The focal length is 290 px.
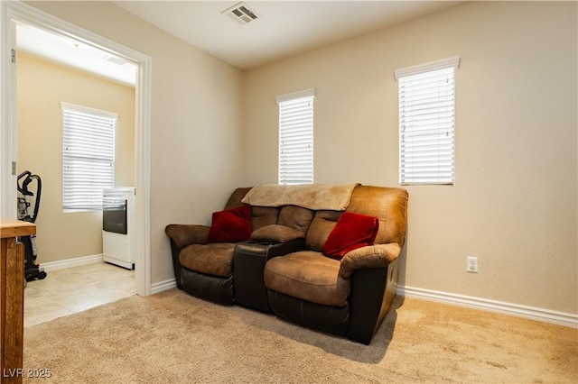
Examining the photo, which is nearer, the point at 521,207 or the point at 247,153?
the point at 521,207

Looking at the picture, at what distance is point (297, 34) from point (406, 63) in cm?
118

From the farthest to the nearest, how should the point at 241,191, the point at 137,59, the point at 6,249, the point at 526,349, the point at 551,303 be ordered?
the point at 241,191 → the point at 137,59 → the point at 551,303 → the point at 526,349 → the point at 6,249

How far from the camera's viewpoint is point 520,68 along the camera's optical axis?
236 cm

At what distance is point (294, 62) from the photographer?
11.8 ft

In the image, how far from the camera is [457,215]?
2.60 meters

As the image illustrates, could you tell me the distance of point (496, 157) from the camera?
2445 millimetres

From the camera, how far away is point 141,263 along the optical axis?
9.36ft

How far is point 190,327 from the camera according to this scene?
215 centimetres

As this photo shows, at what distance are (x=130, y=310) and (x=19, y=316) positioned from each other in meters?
1.50

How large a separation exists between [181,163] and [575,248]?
3.59 meters

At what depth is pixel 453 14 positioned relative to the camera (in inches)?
103

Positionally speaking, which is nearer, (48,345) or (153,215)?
(48,345)

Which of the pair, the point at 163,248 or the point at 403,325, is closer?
the point at 403,325

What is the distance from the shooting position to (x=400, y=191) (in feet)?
8.78

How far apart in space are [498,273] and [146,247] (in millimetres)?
3218

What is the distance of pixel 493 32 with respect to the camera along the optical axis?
96.7 inches

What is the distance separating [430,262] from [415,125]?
1321 mm

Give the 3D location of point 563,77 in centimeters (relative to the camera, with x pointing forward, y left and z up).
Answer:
(222, -211, 88)

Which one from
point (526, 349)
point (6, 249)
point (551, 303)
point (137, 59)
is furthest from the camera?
point (137, 59)

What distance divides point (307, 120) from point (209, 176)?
1.38 m

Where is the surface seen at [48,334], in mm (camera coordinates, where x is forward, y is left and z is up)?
(2035, 1698, -1010)

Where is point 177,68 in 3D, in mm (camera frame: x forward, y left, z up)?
(3170, 1225, 1364)
